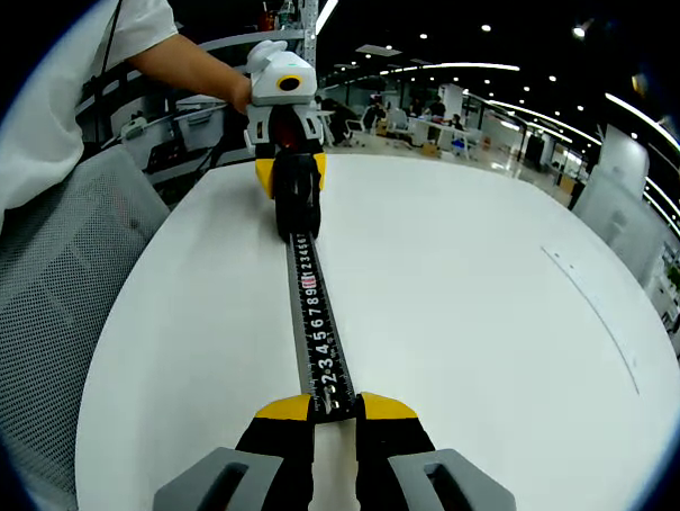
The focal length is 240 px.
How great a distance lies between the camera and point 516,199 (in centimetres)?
43.9

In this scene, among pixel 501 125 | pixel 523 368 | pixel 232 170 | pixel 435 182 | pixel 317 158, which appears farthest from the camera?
pixel 501 125

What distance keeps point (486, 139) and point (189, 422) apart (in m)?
6.04

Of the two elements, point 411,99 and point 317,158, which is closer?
point 317,158

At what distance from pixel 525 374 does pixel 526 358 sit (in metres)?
0.01

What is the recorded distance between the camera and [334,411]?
99 mm

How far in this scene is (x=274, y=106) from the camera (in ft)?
0.84

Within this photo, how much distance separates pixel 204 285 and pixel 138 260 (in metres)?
0.13

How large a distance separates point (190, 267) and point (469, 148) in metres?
5.36

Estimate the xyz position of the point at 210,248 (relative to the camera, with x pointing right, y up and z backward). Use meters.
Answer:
(-0.144, 0.010, -0.238)

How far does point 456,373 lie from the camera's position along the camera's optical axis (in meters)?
0.13

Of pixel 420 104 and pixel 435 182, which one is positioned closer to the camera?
pixel 435 182

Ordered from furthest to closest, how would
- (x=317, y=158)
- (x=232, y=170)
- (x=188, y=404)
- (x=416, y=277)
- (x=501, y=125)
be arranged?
(x=501, y=125), (x=232, y=170), (x=317, y=158), (x=416, y=277), (x=188, y=404)

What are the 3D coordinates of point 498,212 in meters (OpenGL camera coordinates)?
(0.280, 0.082, -0.351)

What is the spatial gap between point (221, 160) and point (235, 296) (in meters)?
1.04

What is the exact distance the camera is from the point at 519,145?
385.1 centimetres

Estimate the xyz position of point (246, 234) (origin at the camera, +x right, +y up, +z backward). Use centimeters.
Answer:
(-10.8, 2.5, -26.2)

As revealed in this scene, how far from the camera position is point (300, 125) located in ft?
0.89

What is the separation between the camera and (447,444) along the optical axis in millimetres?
93

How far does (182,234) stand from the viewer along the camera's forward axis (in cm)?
26.4

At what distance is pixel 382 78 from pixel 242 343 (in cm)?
586.4

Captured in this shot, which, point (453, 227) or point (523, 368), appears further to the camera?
point (453, 227)

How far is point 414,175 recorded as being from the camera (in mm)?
473
